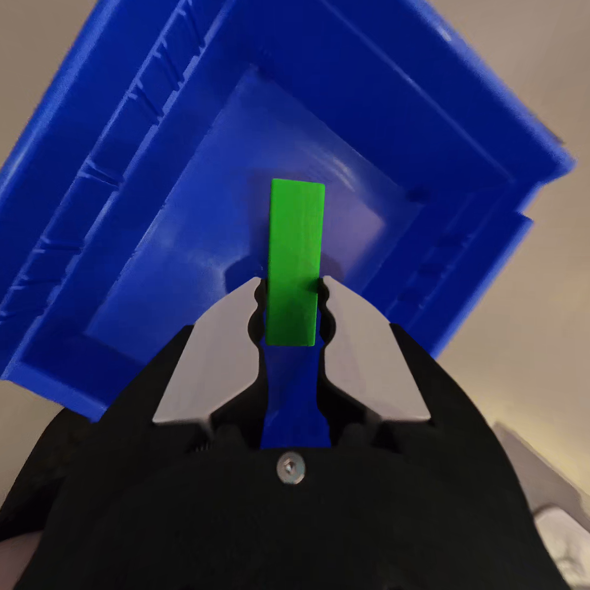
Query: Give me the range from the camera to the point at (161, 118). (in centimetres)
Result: 14.9 cm
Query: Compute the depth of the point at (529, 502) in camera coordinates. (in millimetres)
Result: 334 mm
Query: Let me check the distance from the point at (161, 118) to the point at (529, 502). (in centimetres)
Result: 58.3 cm
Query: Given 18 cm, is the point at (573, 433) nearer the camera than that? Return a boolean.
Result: false
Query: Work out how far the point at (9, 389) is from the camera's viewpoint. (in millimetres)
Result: 213 mm
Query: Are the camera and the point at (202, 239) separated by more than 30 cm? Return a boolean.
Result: false
